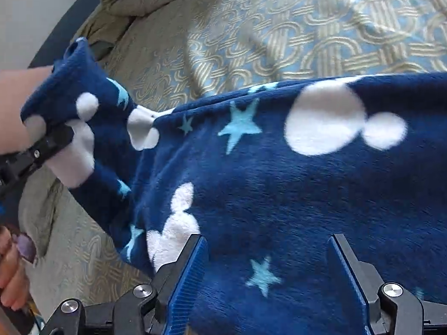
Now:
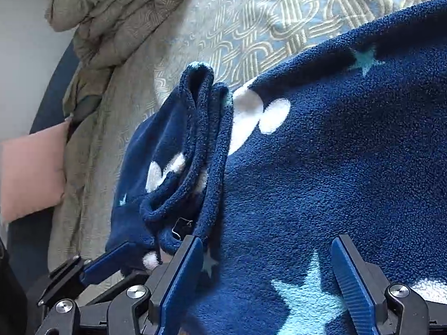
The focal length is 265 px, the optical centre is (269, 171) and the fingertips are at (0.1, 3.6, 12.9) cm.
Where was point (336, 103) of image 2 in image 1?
out of view
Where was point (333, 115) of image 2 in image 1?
out of view
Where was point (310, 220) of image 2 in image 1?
[417, 256]
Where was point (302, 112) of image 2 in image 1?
[421, 139]
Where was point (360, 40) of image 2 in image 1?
out of view
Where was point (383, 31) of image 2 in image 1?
out of view
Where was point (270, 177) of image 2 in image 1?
[373, 198]
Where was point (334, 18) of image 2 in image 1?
[435, 43]
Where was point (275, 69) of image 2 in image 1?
[389, 79]
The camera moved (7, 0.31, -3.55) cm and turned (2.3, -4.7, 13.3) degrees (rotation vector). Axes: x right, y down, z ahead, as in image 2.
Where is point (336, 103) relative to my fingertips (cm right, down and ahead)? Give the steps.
In image 1: out of view, so can't triangulate
Estimated depth ~ 14.2 cm
Right of the camera ~ 3.8 cm
Down from the camera ~ -3.8 cm
From the fingertips = (right, down, depth) - fingertips = (3.8, -3.8, 14.2) - (0.1, 3.6, 12.9) = (3.7, -7.4, 1.3) cm
If I closed now, would that point be between the fingertips? no
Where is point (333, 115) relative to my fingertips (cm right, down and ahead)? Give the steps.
In image 1: out of view, so can't triangulate
Estimated depth ~ 14.2 cm
Right of the camera ~ 3.6 cm
Down from the camera ~ -3.1 cm
From the fingertips = (right, down, depth) - fingertips = (3.6, -3.1, 14.2) - (0.1, 3.6, 12.9) = (3.5, -6.7, 1.3) cm
If I closed now, would that point be between the fingertips? no
